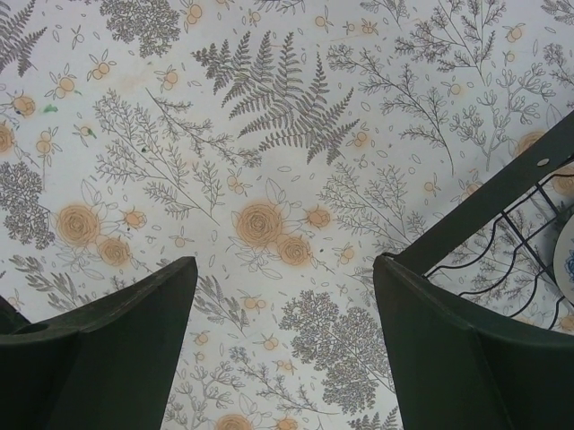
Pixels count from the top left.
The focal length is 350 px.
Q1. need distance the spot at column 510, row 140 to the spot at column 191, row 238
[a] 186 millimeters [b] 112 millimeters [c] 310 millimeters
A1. [c]

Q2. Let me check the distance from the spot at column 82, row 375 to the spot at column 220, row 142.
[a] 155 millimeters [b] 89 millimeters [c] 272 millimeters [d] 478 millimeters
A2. [c]

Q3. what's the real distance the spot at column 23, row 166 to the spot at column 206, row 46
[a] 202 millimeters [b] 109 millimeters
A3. [a]

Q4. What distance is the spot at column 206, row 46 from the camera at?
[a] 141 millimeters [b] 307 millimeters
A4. [b]

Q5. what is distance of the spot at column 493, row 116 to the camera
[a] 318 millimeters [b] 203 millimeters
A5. [a]

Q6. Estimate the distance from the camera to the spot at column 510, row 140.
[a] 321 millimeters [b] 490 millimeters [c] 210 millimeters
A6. [a]

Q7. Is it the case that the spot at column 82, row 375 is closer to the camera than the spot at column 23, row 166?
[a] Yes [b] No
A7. [a]

